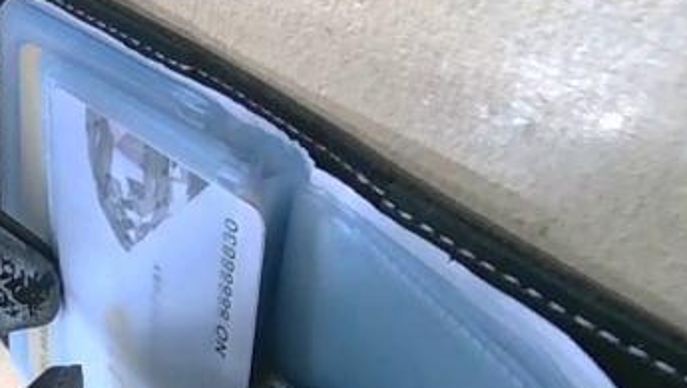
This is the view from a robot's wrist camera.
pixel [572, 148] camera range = 10.4cm
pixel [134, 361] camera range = 15.4cm
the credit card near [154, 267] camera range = 14.1cm
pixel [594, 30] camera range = 9.9cm
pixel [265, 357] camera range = 13.6cm
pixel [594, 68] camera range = 10.0cm
